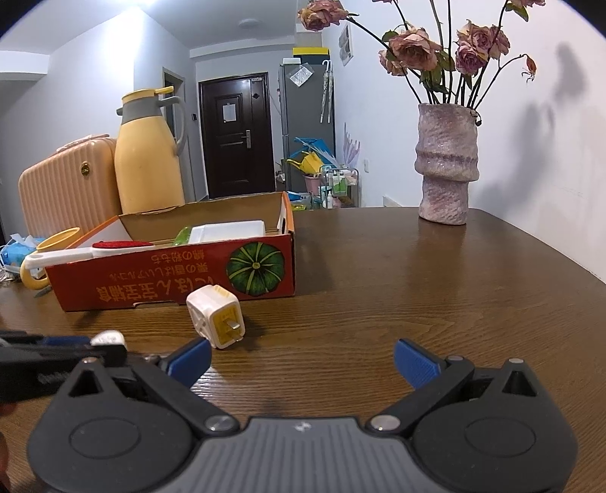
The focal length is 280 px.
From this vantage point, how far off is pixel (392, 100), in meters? 1.171
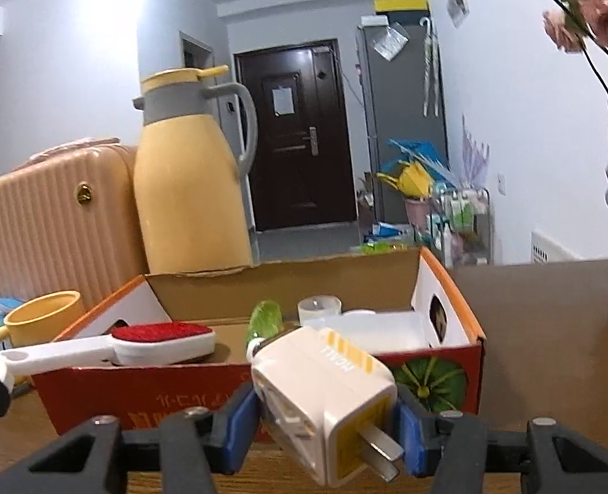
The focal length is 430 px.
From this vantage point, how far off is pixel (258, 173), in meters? 4.787
